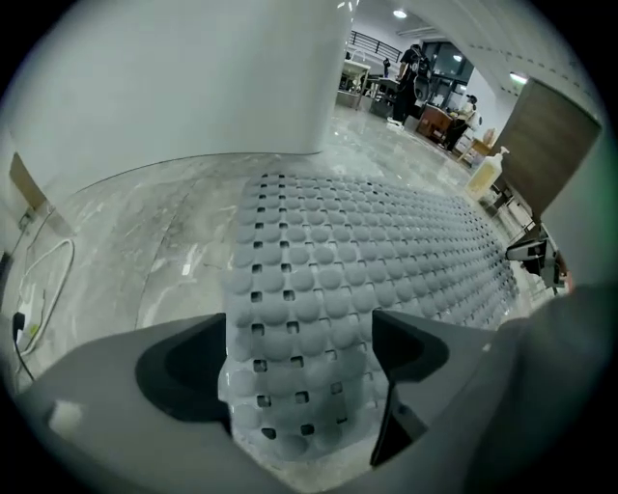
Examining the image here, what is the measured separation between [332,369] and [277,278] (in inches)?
3.73

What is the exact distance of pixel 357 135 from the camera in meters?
0.532

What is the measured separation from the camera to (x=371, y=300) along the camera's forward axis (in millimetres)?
135

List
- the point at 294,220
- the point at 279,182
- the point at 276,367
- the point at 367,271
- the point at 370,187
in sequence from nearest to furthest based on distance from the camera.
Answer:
1. the point at 276,367
2. the point at 367,271
3. the point at 294,220
4. the point at 279,182
5. the point at 370,187

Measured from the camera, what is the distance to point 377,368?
0.322 feet

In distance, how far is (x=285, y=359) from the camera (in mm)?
98

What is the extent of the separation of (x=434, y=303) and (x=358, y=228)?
0.142m

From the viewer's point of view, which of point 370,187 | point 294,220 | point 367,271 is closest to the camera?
point 367,271

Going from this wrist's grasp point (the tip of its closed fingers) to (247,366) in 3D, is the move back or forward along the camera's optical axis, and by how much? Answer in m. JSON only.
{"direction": "back", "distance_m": 0.019}

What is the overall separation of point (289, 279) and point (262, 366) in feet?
0.264

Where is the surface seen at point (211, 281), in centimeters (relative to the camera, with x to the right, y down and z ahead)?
(-9.2, 3.7, 12.8)

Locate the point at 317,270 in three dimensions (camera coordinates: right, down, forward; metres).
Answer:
(0.013, 0.028, 0.147)

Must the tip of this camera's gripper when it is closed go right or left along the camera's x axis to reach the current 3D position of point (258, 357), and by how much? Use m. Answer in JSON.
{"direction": "left", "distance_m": 0.045}

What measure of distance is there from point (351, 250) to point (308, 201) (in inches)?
3.74

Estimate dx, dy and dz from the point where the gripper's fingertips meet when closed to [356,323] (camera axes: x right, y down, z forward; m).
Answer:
(0.041, 0.021, 0.011)

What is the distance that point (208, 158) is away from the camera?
26.1 centimetres

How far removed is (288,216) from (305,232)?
3.3 cm

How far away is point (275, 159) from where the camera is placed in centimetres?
27.9

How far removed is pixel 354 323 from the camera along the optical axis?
0.398ft

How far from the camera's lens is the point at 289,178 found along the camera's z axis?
236 mm

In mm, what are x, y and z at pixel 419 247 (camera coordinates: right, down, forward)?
(176, 6, 189)

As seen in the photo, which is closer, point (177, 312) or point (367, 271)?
point (177, 312)

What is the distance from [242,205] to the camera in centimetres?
18.9

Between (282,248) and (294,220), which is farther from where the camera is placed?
(294,220)

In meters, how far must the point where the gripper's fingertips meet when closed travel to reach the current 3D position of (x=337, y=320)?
0.030
